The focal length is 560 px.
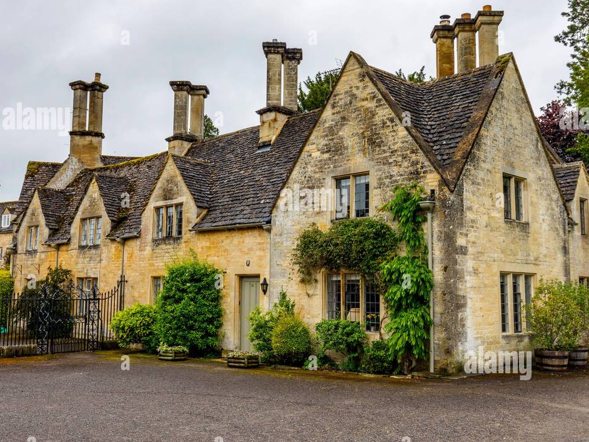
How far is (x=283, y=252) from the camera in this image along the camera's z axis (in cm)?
1674

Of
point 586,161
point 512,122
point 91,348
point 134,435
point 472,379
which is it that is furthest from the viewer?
point 586,161

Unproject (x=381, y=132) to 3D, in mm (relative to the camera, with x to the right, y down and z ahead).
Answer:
(2356, -2367, 14984)

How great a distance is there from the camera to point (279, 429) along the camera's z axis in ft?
26.7

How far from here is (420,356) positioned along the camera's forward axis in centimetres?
1307

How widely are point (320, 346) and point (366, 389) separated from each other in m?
3.83

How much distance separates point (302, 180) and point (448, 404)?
338 inches

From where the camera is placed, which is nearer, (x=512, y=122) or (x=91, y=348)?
(x=512, y=122)

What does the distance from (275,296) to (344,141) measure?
5024mm

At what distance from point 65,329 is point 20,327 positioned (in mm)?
4218

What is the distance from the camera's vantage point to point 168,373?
571 inches

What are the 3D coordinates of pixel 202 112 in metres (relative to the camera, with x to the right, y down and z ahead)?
(-4.46, -5.30, 27.49)

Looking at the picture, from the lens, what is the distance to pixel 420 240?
44.5 feet

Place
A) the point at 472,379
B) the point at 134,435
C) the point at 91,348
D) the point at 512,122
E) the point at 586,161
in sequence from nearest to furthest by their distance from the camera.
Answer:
the point at 134,435 → the point at 472,379 → the point at 512,122 → the point at 91,348 → the point at 586,161

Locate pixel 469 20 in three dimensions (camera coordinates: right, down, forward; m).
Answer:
(5.82, -6.65, 18.50)

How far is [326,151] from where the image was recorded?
1631 cm

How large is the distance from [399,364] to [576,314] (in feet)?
15.6

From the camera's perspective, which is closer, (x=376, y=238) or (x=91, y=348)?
(x=376, y=238)

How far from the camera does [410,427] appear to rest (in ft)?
27.0

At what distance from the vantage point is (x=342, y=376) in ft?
45.1

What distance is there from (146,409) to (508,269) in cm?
1002

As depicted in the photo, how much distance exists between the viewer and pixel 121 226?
2387 cm
